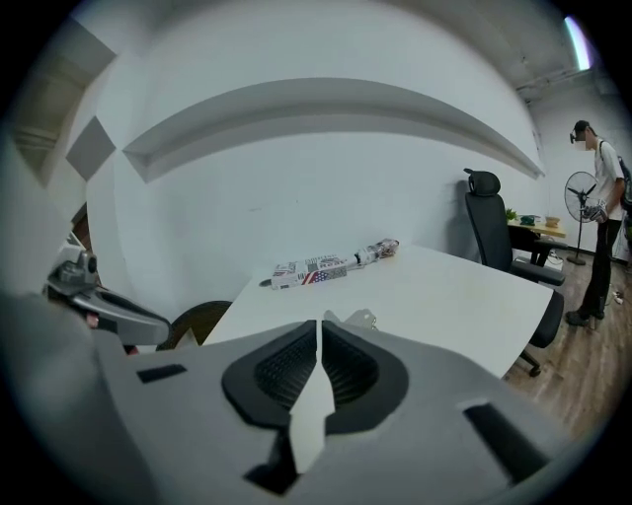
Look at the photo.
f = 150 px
(1) What distance separates the point at [406, 333] from the camera?
Solution: 21.6 centimetres
(2) What's the depth of the point at [425, 270] in this frame?
Solution: 41.7 centimetres
(3) Depth reading at the point at [207, 296]?
Solution: 62.0 centimetres
(4) So how far away from us is the point at [219, 282] in this picture?
Solution: 61.6 centimetres
